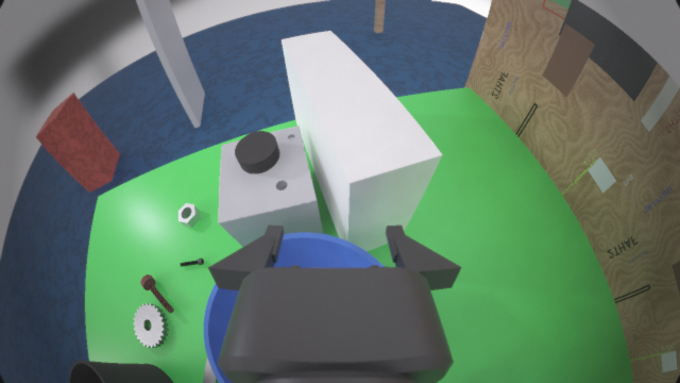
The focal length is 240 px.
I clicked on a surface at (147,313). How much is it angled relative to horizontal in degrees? Approx. 0 deg
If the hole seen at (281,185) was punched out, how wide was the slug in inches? Approx. 0.4 inches
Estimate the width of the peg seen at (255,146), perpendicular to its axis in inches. Approx. 1.6 inches
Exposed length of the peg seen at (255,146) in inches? Approx. 0.6 inches
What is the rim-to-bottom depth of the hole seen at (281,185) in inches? Approx. 0.3 inches
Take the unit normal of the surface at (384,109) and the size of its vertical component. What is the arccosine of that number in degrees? Approx. 0 deg
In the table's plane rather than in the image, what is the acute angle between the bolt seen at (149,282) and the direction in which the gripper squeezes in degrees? Approx. 30 deg
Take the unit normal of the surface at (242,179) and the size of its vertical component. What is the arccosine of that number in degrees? Approx. 0 deg
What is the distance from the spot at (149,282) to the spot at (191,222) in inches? Approx. 3.7 inches
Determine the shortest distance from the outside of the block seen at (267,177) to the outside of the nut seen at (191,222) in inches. Approx. 2.6 inches
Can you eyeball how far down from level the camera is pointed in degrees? Approx. 57 deg
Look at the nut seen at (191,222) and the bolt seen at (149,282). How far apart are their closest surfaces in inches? Approx. 3.1 inches
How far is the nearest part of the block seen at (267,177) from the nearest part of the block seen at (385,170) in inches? Approx. 0.3 inches
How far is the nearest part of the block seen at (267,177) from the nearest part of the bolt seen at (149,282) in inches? Approx. 4.4 inches
